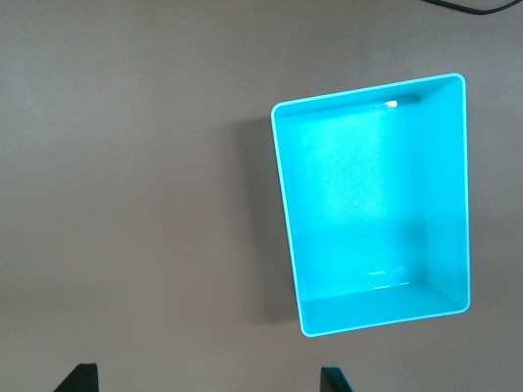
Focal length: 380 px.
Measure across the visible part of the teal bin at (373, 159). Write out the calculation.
Real size ≈ 24.9 cm
Edges: (286, 218), (467, 193)
Size in the image = √((467 - 286)² + (218 - 193)²) = 183 px
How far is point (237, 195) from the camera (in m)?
0.59
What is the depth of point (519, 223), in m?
0.61
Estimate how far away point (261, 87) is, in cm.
55.9
